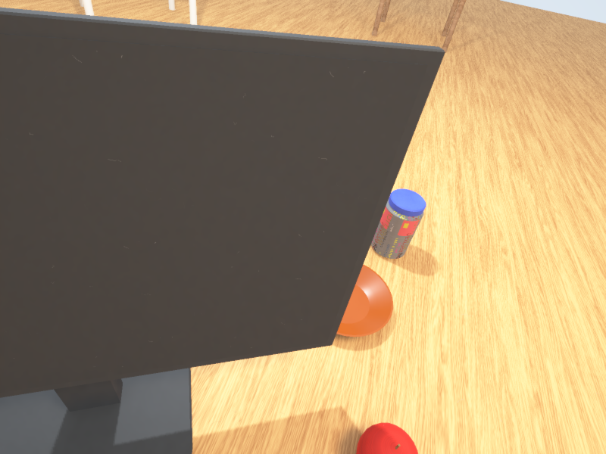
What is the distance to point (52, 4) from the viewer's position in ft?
5.120

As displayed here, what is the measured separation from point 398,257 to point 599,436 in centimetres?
38.5

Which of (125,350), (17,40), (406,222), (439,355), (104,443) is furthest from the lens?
(406,222)

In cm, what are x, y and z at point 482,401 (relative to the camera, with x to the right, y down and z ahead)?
(26.1, 25.3, 52.6)

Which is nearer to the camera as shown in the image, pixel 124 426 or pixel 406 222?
pixel 124 426

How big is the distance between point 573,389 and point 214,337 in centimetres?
55.9

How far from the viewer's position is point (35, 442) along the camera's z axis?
0.404 m

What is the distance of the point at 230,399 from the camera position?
1.566ft

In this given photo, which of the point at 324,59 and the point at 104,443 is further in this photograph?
the point at 104,443

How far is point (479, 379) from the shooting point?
1.807ft

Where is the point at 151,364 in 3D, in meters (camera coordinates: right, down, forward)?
(-0.160, 0.145, 0.384)

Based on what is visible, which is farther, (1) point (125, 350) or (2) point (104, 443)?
(2) point (104, 443)

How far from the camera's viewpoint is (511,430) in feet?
1.645

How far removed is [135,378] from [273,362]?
182 mm

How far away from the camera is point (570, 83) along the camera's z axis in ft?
6.039

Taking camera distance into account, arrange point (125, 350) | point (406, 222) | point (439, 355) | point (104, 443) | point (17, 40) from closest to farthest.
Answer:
1. point (17, 40)
2. point (125, 350)
3. point (104, 443)
4. point (439, 355)
5. point (406, 222)

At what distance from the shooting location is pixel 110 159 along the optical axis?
0.712ft

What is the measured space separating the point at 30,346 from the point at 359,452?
1.161 feet

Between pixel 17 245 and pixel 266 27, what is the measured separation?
6.009 feet

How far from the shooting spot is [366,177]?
0.907 ft

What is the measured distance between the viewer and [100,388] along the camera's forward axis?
0.411m

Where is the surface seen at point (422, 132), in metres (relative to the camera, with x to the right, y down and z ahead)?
(0.383, -0.305, 1.164)

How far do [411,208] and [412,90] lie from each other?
0.420 m
